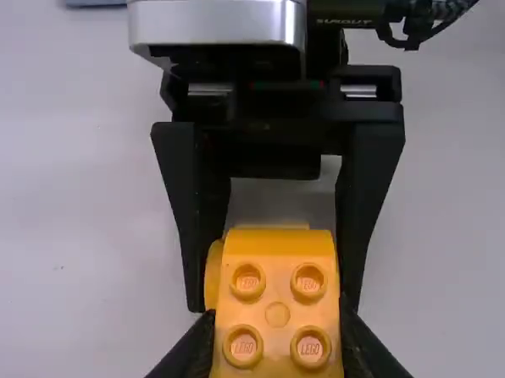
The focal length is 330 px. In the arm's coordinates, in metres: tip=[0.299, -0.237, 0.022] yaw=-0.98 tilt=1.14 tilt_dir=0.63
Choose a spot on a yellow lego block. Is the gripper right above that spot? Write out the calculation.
Yellow lego block: at (279, 371)
Where the gripper would land: (278, 325)
Gap right in the image: about 0.001 m
Gap up in the image: about -0.015 m
Image right, in the arm's axes = (cos(yaw), sin(yaw)) = (cos(-0.98), sin(-0.98)) = (0.557, -0.830)
Image up, in the arm's axes = (-sin(yaw), cos(yaw)) = (0.830, 0.557)
Move = gap right * image right + gap up * image up = 0.001 * (0.557, -0.830) + (-0.015) * (0.830, 0.557) = (-0.012, -0.009) m
Target = tip + move = (0.299, -0.237) + (-0.012, -0.009) = (0.287, -0.246) m
Length of the move = sqrt((-0.012)^2 + (-0.009)^2) = 0.015 m
Lined up (within 0.02 m)? 0.015 < 0.02, so yes
